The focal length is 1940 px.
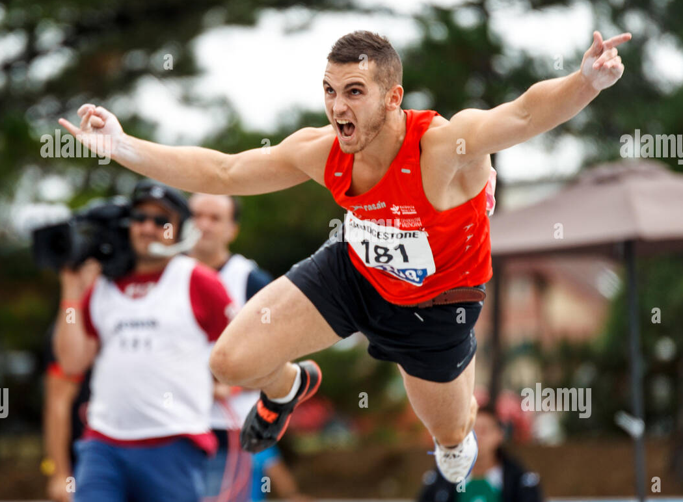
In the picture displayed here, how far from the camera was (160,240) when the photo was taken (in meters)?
8.92

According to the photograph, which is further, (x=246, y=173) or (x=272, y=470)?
(x=272, y=470)

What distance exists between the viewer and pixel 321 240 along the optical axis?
75.4 ft

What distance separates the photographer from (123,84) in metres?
23.7

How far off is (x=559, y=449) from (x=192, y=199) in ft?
38.4

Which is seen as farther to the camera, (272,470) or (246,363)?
(272,470)

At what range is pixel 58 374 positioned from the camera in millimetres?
10789

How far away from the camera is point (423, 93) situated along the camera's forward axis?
1959 cm

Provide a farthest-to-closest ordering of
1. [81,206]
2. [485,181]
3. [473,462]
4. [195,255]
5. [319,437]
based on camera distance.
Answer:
[319,437] > [81,206] > [195,255] > [473,462] > [485,181]

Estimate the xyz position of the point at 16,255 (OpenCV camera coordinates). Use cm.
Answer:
(-377, 5, 2261)

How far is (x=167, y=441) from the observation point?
8.43 meters

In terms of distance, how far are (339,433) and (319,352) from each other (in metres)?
5.00

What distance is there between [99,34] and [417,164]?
17.0 m

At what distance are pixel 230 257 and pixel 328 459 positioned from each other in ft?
44.0

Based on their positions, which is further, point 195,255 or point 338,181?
point 195,255

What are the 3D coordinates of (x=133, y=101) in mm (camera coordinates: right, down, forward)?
(-2579, -1855, 24090)

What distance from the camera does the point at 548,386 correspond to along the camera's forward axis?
23.7 meters

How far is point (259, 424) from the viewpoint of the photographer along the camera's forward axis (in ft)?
25.8

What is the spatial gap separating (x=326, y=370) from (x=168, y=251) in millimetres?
13492

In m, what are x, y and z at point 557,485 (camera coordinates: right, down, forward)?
(2.43, 2.64, 21.86)

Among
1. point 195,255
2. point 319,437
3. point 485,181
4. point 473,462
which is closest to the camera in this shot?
point 485,181

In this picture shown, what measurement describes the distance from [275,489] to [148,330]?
41.1 ft

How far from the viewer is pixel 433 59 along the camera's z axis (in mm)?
19330
